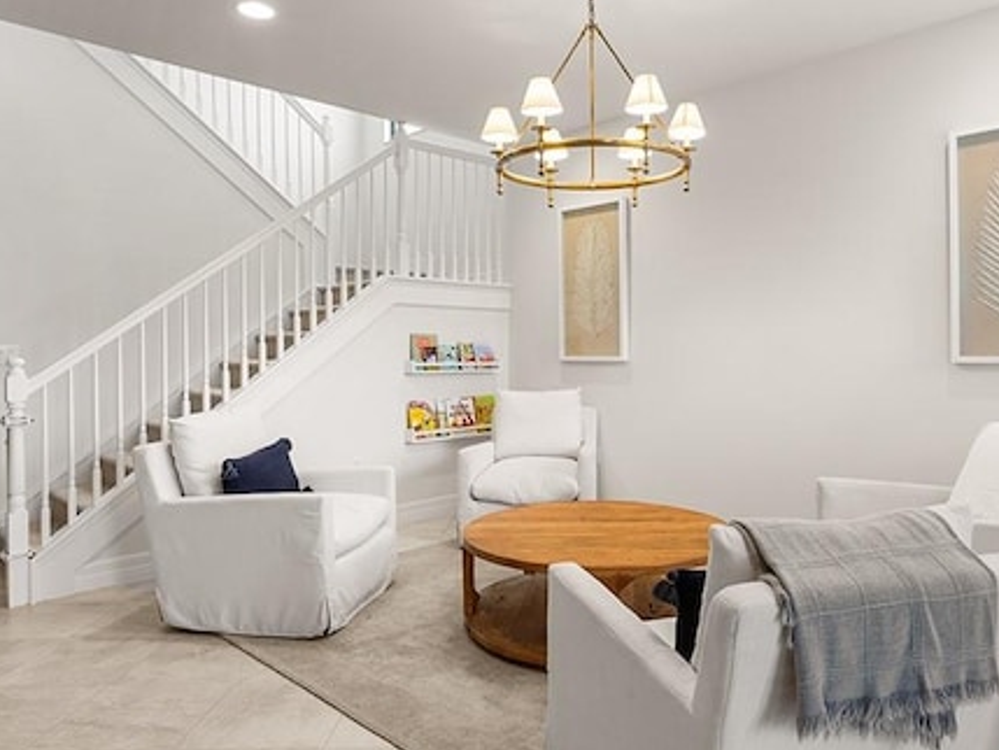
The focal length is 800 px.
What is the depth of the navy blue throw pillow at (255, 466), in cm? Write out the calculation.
Endpoints: (219, 478), (299, 478)
Actual size: about 34.8 cm
Apparent size = 299 - 219 = 80 px
Distance = focal length * actual size / apparent size = 800 * 34.8 / 80 = 348.0 cm
